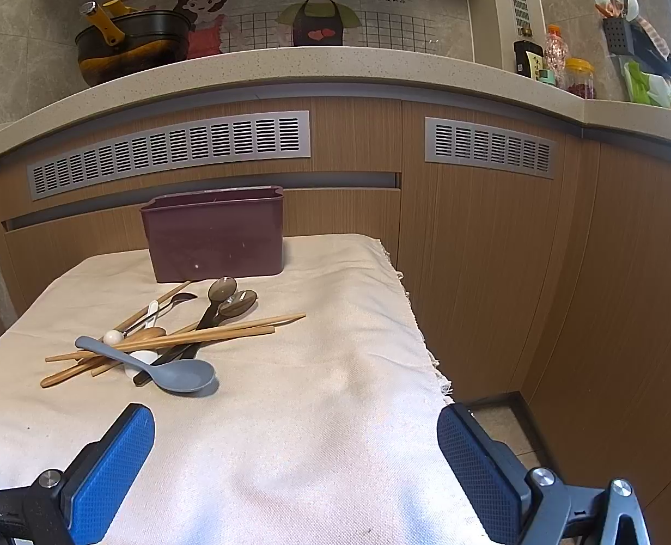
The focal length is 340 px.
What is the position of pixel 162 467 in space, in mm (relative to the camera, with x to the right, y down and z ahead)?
(-111, 126, 170)

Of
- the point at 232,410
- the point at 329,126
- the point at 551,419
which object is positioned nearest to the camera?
the point at 232,410

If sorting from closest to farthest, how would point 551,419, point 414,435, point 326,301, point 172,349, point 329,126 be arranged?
point 414,435, point 172,349, point 326,301, point 329,126, point 551,419

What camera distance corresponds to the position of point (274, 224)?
415 millimetres

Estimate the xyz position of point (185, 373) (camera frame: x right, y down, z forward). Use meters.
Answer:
(-0.125, 0.083, 0.251)

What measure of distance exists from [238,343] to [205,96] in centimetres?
41.7

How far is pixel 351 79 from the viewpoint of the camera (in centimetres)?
47.2

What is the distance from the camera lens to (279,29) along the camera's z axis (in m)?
0.88

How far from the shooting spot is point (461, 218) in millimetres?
589

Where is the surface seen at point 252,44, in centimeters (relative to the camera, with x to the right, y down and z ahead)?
(-24.1, -75.8, 89.1)

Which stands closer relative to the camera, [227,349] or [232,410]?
[232,410]

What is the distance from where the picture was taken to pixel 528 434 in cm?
75.9

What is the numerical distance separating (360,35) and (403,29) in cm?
15.1

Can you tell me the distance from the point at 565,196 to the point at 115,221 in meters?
0.91

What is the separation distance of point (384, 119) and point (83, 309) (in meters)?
0.54

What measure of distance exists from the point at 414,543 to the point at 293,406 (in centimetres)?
13.3

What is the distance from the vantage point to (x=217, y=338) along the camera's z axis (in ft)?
0.99

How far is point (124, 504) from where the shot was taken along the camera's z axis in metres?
0.14

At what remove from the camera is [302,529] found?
0.14m

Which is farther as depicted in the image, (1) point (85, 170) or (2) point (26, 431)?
(1) point (85, 170)

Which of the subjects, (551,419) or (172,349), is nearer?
(172,349)

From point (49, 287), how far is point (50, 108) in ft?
1.14

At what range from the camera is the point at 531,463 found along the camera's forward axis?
682 mm
